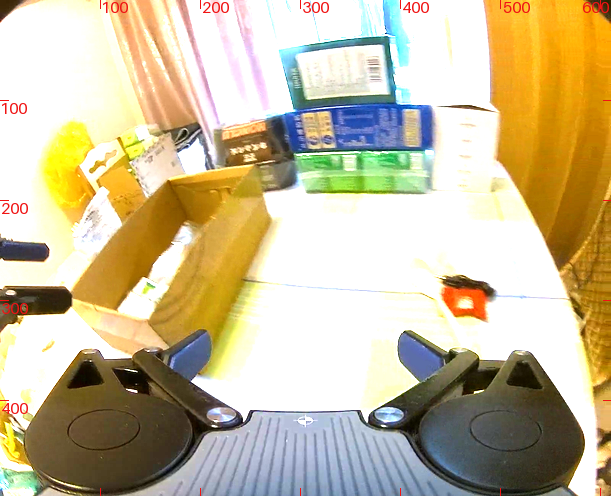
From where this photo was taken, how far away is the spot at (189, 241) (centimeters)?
47.9 cm
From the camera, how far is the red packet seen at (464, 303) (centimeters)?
32.4 cm
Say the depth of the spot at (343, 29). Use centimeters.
141.7 cm
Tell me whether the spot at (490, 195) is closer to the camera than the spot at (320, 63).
no
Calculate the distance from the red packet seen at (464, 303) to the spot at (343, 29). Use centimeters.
195.1 cm
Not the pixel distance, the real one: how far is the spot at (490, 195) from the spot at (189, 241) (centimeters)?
59.7 cm
